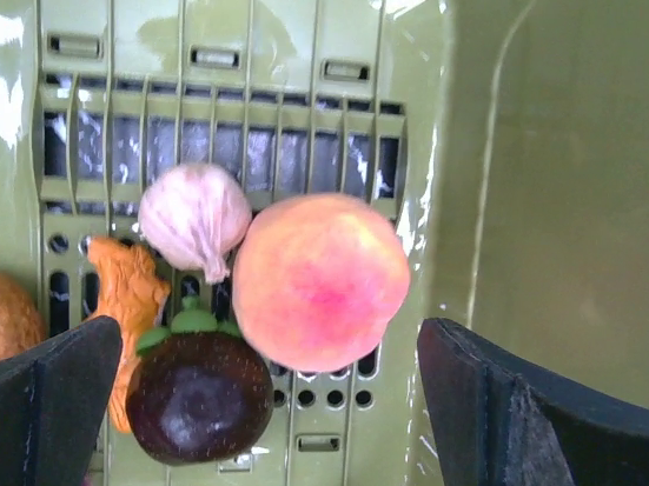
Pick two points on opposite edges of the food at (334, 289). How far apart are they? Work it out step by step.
Physical size ≈ 6.9 cm
Endpoints: (242, 243), (391, 317)
Size in the image = √((391 - 242)² + (317 - 243)²) = 166 px
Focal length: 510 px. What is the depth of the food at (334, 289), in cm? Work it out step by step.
Distance = focal length · physical size / size in the image = 510 · 6.9 / 166 = 21.2 cm
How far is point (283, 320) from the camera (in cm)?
19.9
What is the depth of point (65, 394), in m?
0.112
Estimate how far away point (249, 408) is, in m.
0.217
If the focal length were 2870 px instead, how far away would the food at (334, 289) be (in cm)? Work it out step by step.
Distance = focal length · physical size / size in the image = 2870 · 6.9 / 166 = 119.3 cm
